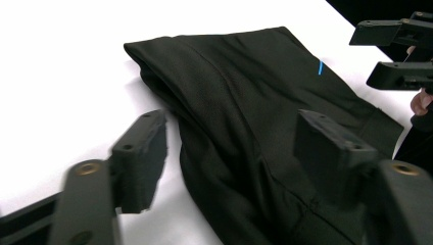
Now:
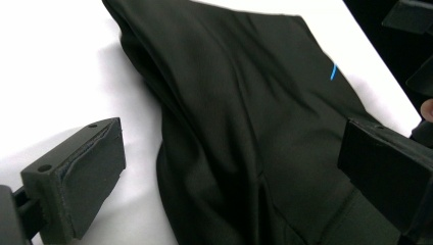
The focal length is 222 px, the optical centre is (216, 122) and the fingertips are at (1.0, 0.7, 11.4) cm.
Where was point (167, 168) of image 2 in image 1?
[188, 160]
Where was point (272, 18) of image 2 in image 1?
[258, 34]
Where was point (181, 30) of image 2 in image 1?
[182, 59]
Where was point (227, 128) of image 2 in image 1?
[226, 122]
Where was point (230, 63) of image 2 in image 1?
[222, 76]
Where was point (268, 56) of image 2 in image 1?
[257, 65]
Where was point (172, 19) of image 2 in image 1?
[174, 53]
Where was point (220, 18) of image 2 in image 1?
[211, 44]
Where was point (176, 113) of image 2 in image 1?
[187, 119]
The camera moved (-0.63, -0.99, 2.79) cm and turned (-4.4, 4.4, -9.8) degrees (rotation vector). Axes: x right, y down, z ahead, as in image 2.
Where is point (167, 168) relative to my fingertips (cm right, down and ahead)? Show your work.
Match in image 1: (188, 160)
Lens distortion: small
With the camera's turn undone = (188, 160) rotated by (4.4, -4.4, 9.8) degrees = (166, 136)
Disparity in y = 136 - 168 = -32 px
Pixels from centre = 136 - 122 = 14 px
Depth = (focal length * move down - pixels from centre * move ahead) / disparity = (222 * (-0.99) - 14 * 2.79) / (-32) = (-219.78 - 39.06) / (-32) = -258.84 / (-32) = 8.1 cm
Right of the camera = (x - centre x) * depth / focal length = (167 - 216) * 8.1 / 222 = -1.8 cm
Down from the camera = (y - centre y) * depth / focal length = (168 - 122) * 8.1 / 222 = 1.7 cm
From the fingertips = (right, down, depth) - fingertips = (-1.8, 1.7, 8.1) - (1.0, 0.7, 11.4) = (-2.8, 1.0, -3.3) cm
Would the fingertips close on that exact spot? maybe
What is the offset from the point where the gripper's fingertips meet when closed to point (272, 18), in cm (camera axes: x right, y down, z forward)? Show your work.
Match in image 1: (258, 34)
Lens distortion: small
With the camera's turn undone = (258, 34) rotated by (4.4, -4.4, 9.8) degrees = (258, 22)
Disparity in x = 258 - 272 = -14 px
Pixels from centre = 258 - 216 = 42 px
Depth = (focal length * move right - pixels from centre * move ahead) / disparity = (222 * (-0.63) - 42 * 2.79) / (-14) = (-139.86 - 117.18) / (-14) = -257.04 / (-14) = 18.4 cm
Right of the camera = (x - centre x) * depth / focal length = (272 - 216) * 18.4 / 222 = 4.6 cm
Down from the camera = (y - centre y) * depth / focal length = (18 - 122) * 18.4 / 222 = -8.6 cm
From the fingertips = (right, down, depth) - fingertips = (4.6, -8.6, 18.4) - (1.0, 0.7, 11.4) = (3.6, -9.3, 7.0) cm
Would the fingertips close on that exact spot? no
